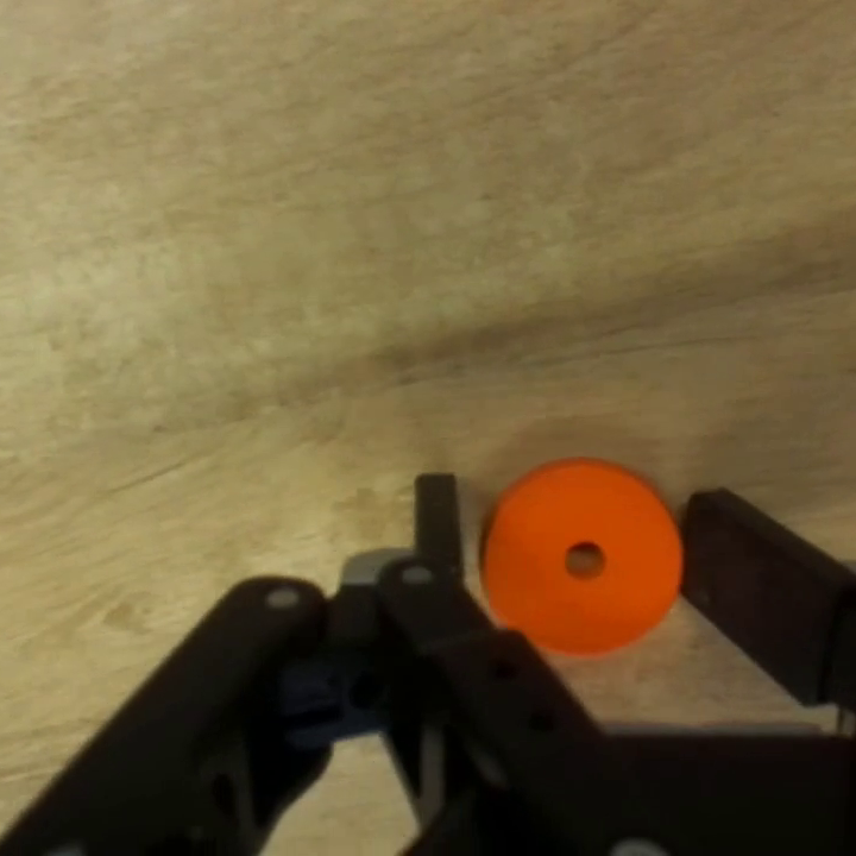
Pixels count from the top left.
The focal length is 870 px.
Operator: the orange disc at <584, 542> how wide
Robot: 3.5cm.
Operator: From the camera, how far is the wooden board?
Robot: 17.3cm.
Operator: Find the distance between the wooden board at <130, 269> and the orange disc at <584, 542>.
Robot: 10.3cm.
